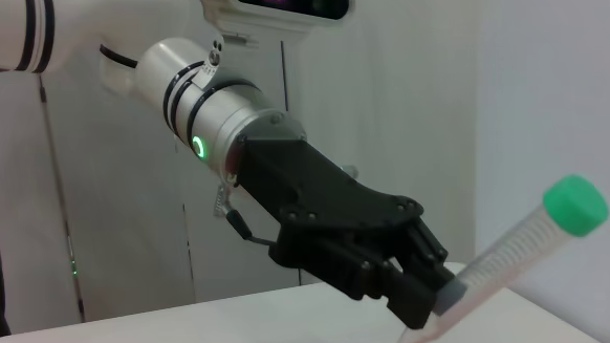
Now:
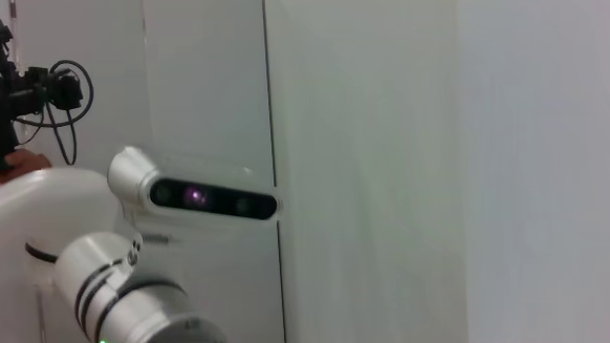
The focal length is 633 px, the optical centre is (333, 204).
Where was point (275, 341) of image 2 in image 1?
hidden
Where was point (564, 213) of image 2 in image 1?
[574, 32]
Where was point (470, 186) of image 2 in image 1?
[481, 14]
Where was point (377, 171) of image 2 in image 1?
[385, 17]
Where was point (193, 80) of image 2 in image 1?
out of view
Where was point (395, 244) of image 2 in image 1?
[402, 92]
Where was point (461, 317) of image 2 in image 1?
[465, 157]
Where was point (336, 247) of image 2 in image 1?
[343, 100]
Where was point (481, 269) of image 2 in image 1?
[489, 98]
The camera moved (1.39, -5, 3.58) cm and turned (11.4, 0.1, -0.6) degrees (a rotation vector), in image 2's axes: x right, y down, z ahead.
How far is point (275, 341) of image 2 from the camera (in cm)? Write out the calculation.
Match in image 1: hidden, so can't triangulate
Estimated depth ≈ 223.1 cm
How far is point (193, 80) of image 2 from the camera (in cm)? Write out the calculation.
Match in image 1: out of view, so can't triangulate
Estimated depth ≈ 210.9 cm
